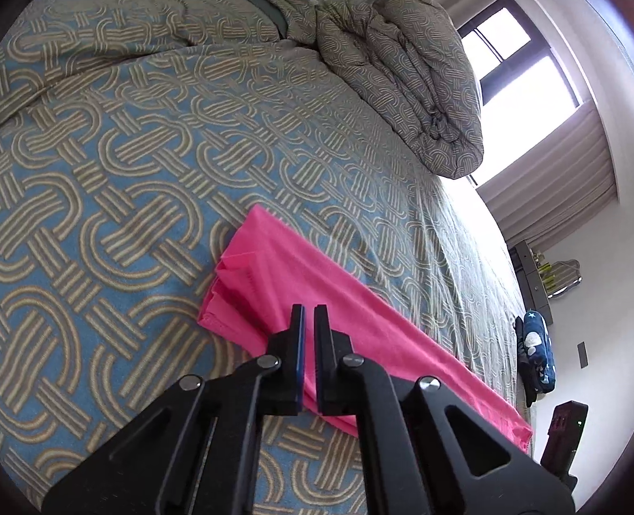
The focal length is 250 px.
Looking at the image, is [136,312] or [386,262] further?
[386,262]

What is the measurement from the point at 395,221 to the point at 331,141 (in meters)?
0.14

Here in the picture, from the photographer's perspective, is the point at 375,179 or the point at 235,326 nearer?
the point at 235,326

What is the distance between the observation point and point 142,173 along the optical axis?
13.0 centimetres

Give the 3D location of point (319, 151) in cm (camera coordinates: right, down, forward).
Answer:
(0.3, -13.2, 29.2)

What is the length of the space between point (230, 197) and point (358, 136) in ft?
1.02

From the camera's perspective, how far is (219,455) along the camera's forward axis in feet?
0.13

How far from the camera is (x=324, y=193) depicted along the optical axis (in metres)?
0.26

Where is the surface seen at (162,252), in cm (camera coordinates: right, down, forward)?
(-8.9, -0.2, 12.4)

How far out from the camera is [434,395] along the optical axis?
2.46 inches

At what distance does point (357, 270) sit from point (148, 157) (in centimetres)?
20.2

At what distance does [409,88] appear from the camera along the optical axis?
545mm

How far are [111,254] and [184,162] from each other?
3.51 inches

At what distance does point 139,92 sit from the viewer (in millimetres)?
136

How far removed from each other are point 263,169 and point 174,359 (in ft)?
0.57

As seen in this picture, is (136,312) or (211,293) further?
(211,293)

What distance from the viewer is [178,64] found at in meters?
0.18

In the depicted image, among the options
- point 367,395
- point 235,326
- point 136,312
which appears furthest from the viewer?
point 235,326

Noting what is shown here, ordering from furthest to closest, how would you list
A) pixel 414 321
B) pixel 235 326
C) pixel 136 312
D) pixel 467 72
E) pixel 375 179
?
1. pixel 467 72
2. pixel 375 179
3. pixel 414 321
4. pixel 235 326
5. pixel 136 312

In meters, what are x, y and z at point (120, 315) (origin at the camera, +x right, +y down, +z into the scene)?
(-0.098, 0.030, 0.094)

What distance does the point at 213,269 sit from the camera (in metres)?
0.14

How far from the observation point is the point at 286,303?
0.504ft

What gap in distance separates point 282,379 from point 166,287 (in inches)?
3.41
